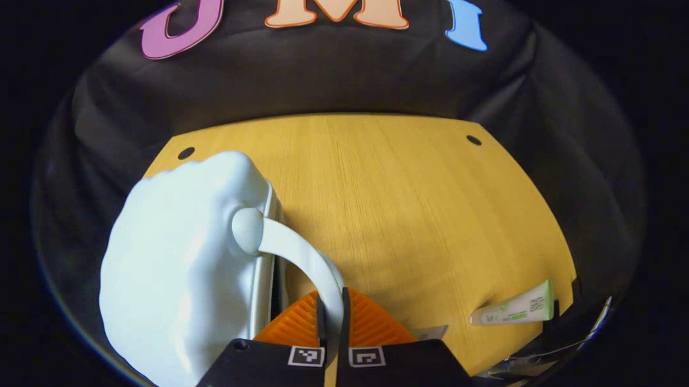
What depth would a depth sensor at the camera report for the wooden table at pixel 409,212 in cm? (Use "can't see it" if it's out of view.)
33.9 cm
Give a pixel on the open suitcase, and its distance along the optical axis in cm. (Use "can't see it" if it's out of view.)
can't see it
